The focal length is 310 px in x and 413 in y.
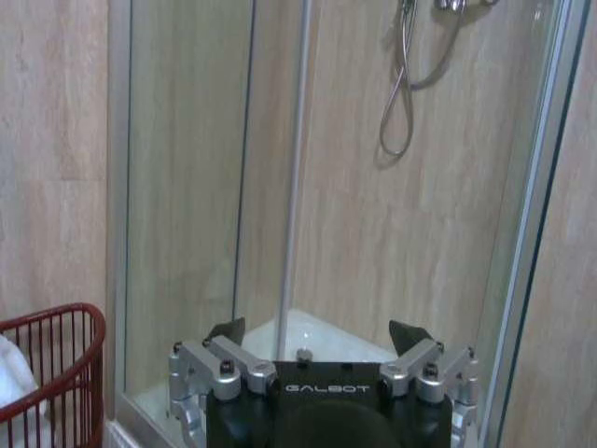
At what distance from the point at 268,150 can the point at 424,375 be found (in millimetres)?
1103

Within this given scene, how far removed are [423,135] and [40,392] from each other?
1.199m

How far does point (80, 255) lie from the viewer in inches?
27.53

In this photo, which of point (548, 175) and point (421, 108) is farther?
point (421, 108)

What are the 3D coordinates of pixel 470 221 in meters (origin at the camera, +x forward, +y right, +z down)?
(1.099, 0.607, -0.015)

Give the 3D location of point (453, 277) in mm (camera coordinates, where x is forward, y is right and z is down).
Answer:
(1134, 564, 141)

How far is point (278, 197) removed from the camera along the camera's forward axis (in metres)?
1.276

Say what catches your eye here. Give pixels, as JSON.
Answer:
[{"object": "hamper", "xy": [56, 372]}]

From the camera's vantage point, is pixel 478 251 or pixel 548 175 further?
pixel 478 251

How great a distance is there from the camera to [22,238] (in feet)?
2.000

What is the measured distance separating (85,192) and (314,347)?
927mm

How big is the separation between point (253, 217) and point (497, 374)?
839 millimetres

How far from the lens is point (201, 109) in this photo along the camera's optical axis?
35.08 inches

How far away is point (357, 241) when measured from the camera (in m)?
1.316

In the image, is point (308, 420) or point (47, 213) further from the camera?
point (47, 213)

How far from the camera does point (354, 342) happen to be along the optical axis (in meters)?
1.328

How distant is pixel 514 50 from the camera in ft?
3.334

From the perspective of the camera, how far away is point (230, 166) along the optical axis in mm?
1013
